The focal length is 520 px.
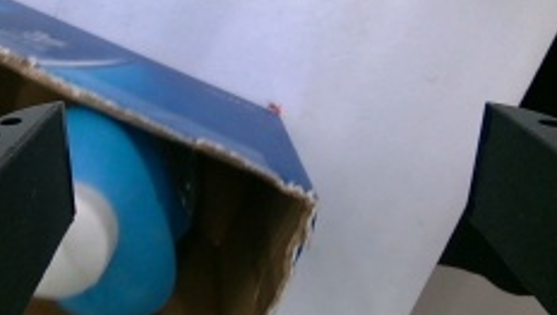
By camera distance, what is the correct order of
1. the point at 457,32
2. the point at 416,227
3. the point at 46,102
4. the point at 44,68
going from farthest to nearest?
1. the point at 416,227
2. the point at 457,32
3. the point at 46,102
4. the point at 44,68

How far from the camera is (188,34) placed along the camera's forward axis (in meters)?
0.32

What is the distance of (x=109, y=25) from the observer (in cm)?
31.2

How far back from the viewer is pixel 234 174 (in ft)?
1.10

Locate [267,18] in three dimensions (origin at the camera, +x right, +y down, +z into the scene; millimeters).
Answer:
(-7, -87, 322)

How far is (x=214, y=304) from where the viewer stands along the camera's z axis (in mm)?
268

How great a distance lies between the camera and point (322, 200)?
1.167ft

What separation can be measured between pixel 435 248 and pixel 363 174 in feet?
0.24

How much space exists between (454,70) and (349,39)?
0.07 m

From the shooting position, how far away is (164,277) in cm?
18.1

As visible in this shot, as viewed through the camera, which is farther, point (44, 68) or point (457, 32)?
point (457, 32)

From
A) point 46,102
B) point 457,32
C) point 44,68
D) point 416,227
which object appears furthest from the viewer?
point 416,227

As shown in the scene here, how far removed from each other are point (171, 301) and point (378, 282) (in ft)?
0.57

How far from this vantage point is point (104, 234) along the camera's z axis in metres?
0.15

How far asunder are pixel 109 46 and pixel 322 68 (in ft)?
0.44

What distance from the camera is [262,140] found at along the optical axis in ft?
0.74

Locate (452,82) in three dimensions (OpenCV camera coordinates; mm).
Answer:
(111, -49, 345)

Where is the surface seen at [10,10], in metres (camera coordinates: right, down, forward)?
(-0.139, -0.076, 0.253)

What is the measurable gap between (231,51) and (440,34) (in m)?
0.13

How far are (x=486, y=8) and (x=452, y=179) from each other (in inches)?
4.41

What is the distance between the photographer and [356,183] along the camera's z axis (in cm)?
35.6

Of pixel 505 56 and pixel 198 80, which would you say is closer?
pixel 198 80
